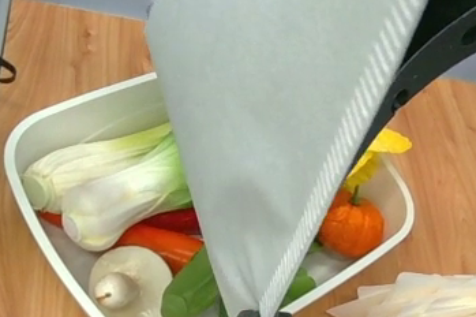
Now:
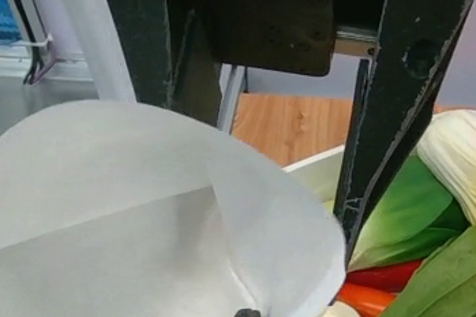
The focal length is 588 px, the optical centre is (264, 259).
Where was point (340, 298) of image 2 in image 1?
[141, 243]
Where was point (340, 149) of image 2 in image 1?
[139, 80]
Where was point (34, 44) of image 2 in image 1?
out of view
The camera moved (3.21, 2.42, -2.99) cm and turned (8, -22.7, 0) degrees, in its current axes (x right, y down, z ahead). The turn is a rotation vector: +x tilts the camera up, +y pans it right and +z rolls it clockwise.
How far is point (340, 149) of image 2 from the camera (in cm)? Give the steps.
Same point in image 1: (139, 80)
Lens distortion: small
With the camera's turn undone = (139, 80) rotated by (-8, 22.7, 0) degrees = (376, 168)
Parallax in x = 376 - 340 = 36 px
Pixels from centre = 376 - 264 = 112 px
Depth = (focal length · move right - pixels from centre · move ahead) / parallax = (588 · 3.21 - 112 · (-2.99)) / 36 = (1887.48 - (-334.88)) / 36 = 2222.36 / 36 = 61.7 cm
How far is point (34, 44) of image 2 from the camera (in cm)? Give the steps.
Same point in image 1: out of view, so can't triangulate
Depth by eye ≈ 84.0 cm
